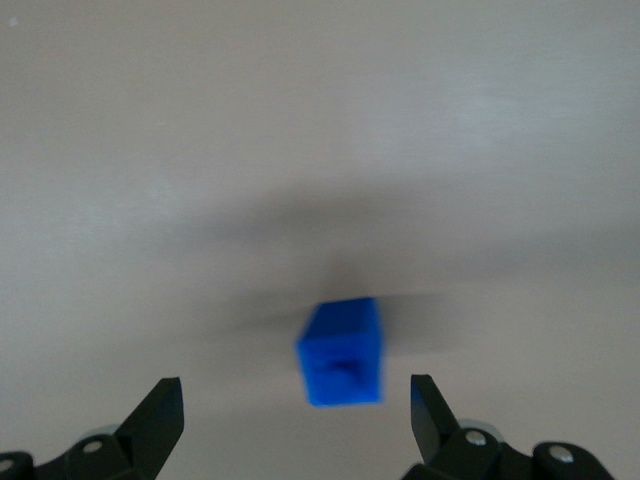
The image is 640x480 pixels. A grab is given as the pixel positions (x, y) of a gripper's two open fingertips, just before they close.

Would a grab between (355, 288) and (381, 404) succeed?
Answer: Yes

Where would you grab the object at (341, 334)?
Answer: [[327, 290], [362, 407]]

